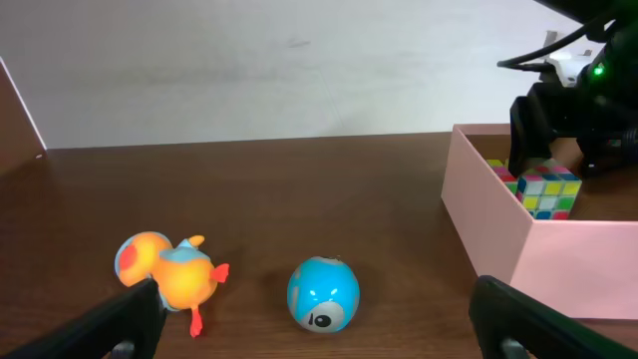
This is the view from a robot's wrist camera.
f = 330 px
In which direction, rightward or leftward from the camera, would a sideways sweep of the orange toy bring it into contact with the ball?
A. rightward
B. leftward
Answer: A. rightward
Exchanging the ball with the orange toy, does the orange toy travel toward the image's left or right side?
A. right
B. left
Answer: A. right
